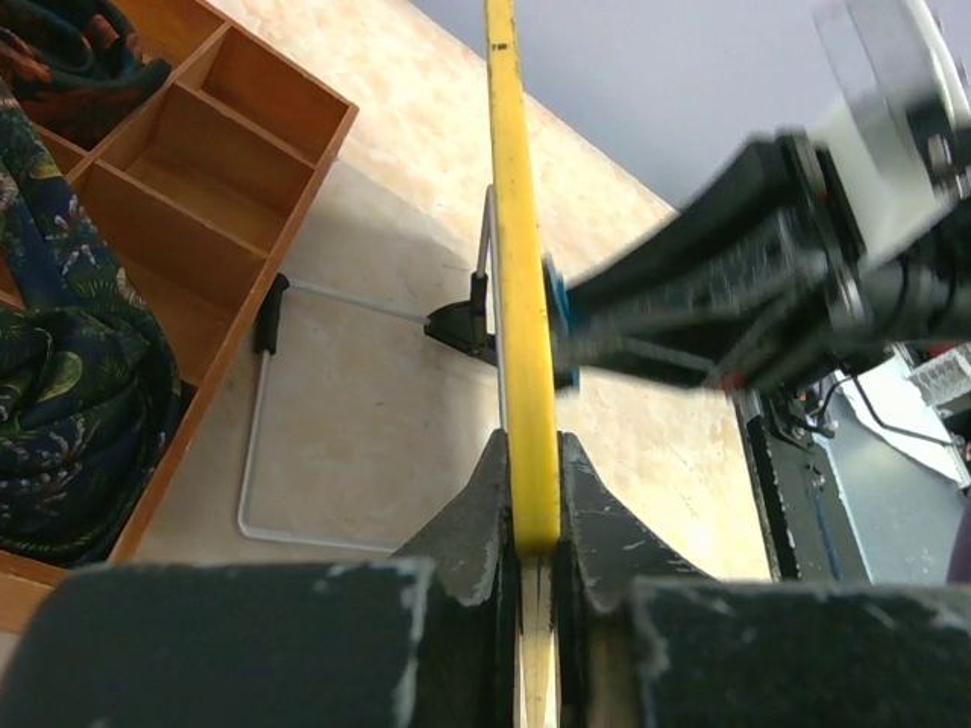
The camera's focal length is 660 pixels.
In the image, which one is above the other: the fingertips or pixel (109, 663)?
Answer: In the image, the fingertips are above pixel (109, 663).
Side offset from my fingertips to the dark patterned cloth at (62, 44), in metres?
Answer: That's 0.218 m to the left.
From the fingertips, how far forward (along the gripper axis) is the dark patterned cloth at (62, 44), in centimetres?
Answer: 21.9 cm in the pointing direction.
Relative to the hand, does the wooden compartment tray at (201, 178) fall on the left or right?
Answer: Pretty sure it's left.
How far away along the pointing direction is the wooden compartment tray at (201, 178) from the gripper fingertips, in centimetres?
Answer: Around 23.3 cm to go.
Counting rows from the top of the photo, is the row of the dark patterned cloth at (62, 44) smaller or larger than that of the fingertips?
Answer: The row number is smaller for the dark patterned cloth at (62, 44).
